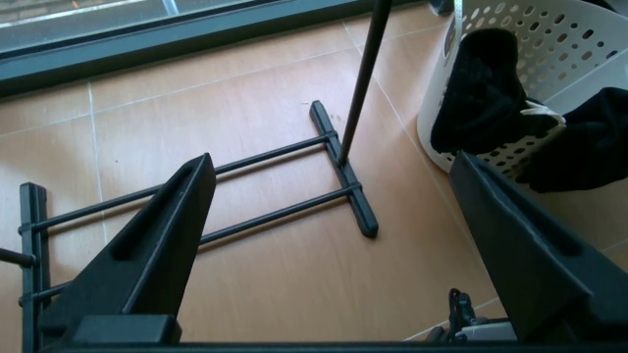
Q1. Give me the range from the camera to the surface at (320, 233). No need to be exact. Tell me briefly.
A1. Roughly 0.69 m.

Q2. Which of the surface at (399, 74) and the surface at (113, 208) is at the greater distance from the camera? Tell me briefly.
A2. The surface at (399, 74), I'd say.

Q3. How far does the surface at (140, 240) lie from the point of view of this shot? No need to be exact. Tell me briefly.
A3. Around 0.15 m.

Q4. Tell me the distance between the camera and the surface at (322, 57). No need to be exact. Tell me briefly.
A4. 0.89 m, roughly.

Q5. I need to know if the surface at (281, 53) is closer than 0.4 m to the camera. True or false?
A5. False.

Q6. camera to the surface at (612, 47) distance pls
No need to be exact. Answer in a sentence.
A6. I'd say 0.68 m.

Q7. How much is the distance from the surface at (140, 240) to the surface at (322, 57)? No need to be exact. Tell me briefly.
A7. approx 0.83 m

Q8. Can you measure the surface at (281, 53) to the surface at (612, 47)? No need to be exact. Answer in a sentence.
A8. I get 0.76 m.

